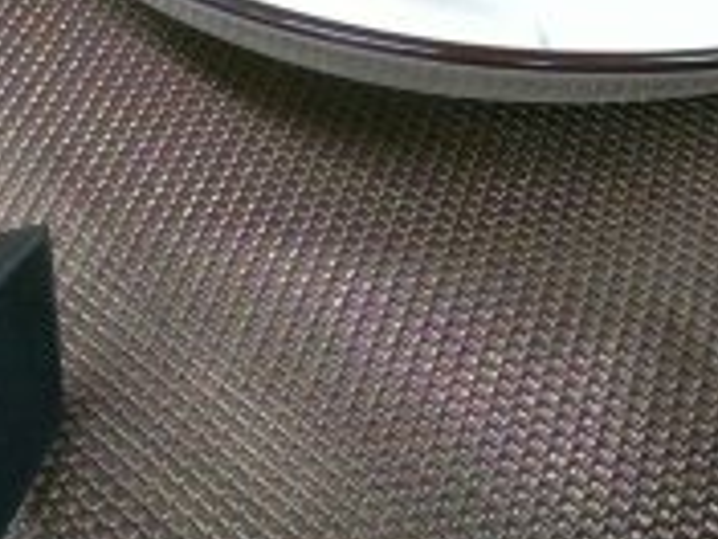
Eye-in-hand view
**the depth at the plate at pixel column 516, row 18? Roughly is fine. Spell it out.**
twelve centimetres

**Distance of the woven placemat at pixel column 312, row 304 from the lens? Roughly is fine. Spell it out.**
eleven centimetres

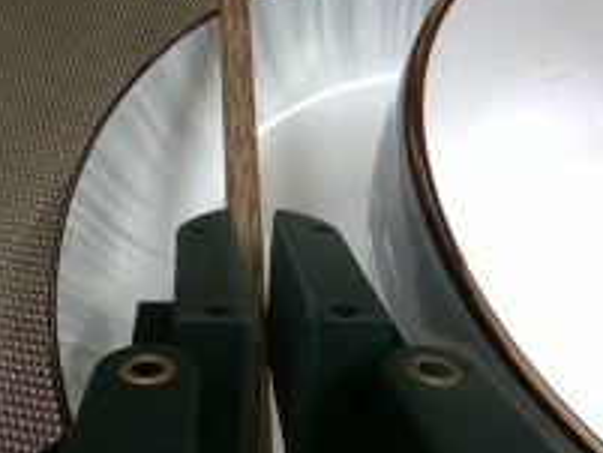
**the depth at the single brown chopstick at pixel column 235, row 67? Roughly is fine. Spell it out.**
twelve centimetres

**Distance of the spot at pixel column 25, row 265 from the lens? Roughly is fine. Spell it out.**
fifteen centimetres

